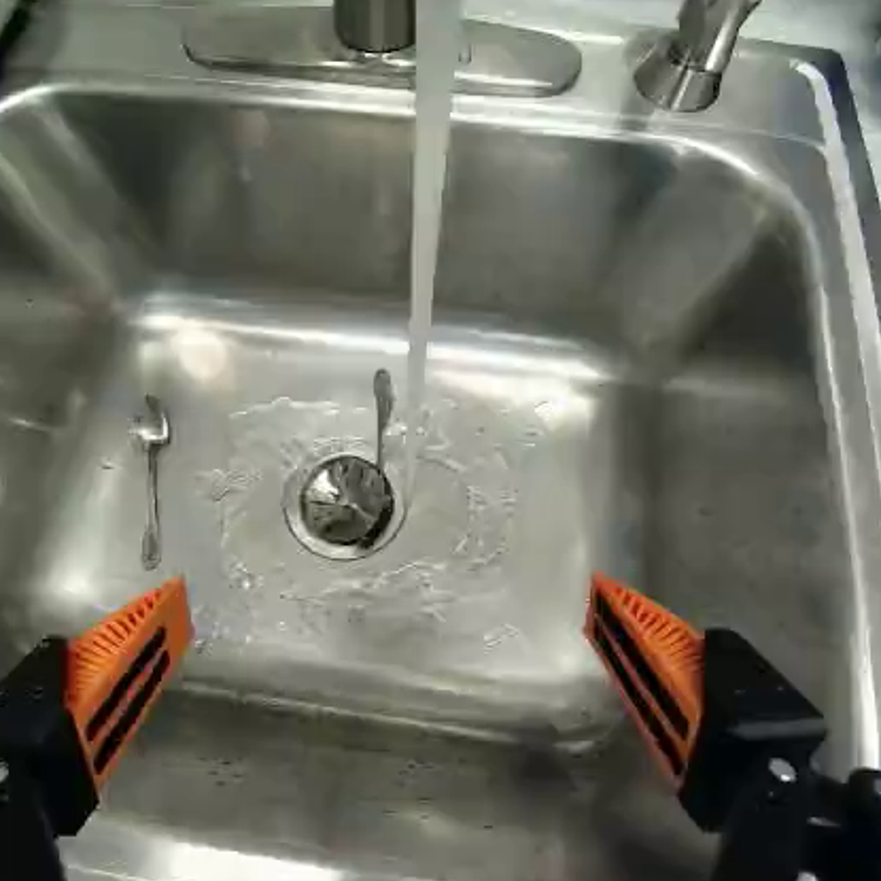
<question>Looking at the drain, how wide is it? Round it.</question>
<answer>Approximately 10 cm</answer>
<question>Where along the depth axis is the drain, counting from the camera? Round it.</question>
<answer>Approximately 47 cm</answer>
<question>Distance from camera: which is greater, the spoon at (x=149, y=425) or the faucet at (x=678, y=75)?</question>
<answer>The spoon</answer>
